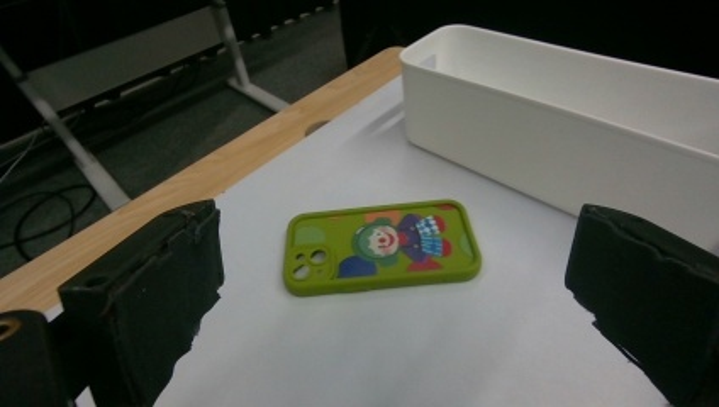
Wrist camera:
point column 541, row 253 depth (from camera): 286 millimetres
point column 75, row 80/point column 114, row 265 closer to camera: point column 114, row 265
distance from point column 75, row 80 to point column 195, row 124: 455 millimetres
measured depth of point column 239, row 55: 1686 millimetres
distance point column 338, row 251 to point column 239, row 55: 1659 millimetres
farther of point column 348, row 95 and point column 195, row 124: point column 195, row 124
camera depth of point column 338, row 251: 291 millimetres
